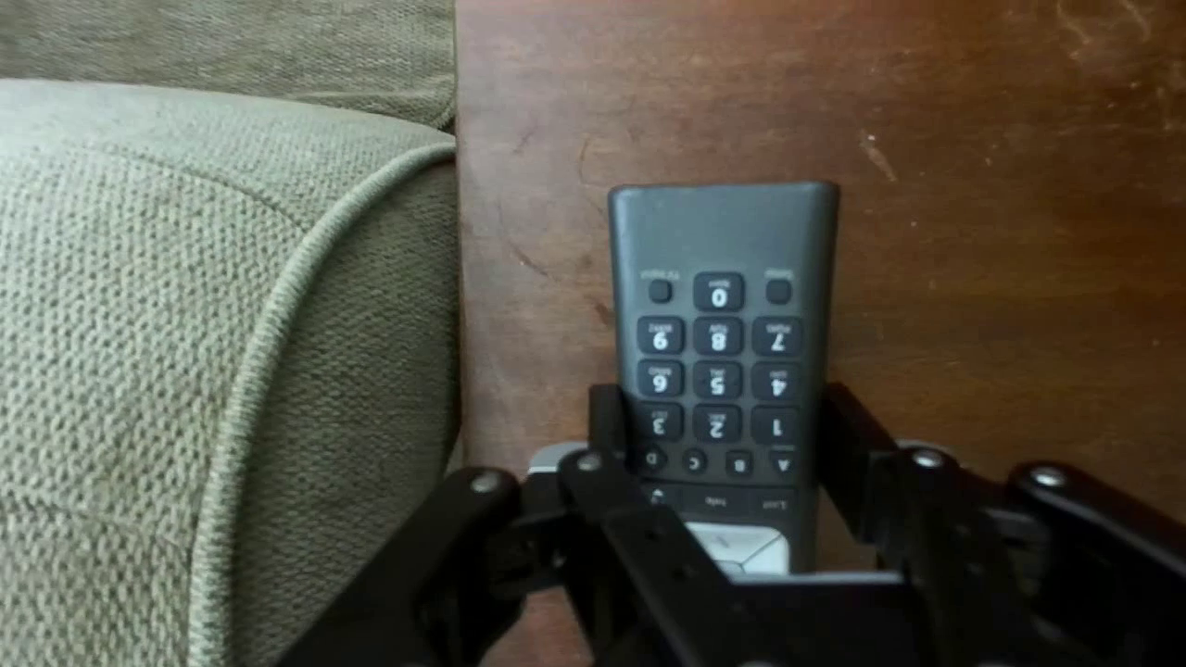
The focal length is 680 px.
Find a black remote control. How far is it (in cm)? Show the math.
Location: (723, 246)
Opposite edges: (724, 185), (724, 523)
Apparent size = 523 - 185 = 338 px
Actual size ~ 7.6 cm
Distance from the camera = focal length * actual size / apparent size = 680 * 7.6 / 338 = 15.3 cm
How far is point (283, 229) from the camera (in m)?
0.21
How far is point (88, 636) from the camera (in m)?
0.15
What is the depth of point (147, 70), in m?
0.43
